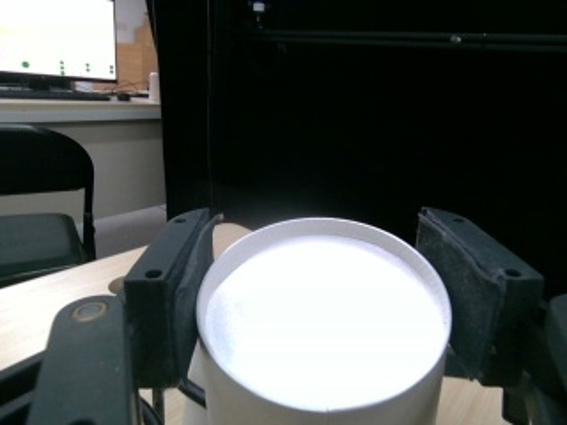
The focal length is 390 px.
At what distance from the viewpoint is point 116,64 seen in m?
1.771

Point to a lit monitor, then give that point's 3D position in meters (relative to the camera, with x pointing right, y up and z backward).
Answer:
(27, 34), at (-1.028, 0.714, -1.518)

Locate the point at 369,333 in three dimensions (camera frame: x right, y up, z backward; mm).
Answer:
(17, -24, -74)

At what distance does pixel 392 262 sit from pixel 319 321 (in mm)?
25

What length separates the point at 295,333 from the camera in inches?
2.94

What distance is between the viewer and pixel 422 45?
104.1 centimetres

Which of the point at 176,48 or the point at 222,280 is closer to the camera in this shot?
the point at 222,280

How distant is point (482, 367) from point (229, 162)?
157.3 cm

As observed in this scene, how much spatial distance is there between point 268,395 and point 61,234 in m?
1.226

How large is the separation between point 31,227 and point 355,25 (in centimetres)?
114.8

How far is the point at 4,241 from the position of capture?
103.2cm

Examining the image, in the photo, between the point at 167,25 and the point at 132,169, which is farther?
the point at 132,169

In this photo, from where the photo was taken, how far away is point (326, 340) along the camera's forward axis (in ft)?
0.239

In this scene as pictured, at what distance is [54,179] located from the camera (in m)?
0.909

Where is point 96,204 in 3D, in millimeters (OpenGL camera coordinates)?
(-806, 34, -1642)

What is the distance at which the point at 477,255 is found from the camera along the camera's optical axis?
78mm

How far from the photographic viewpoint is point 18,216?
118.5 centimetres
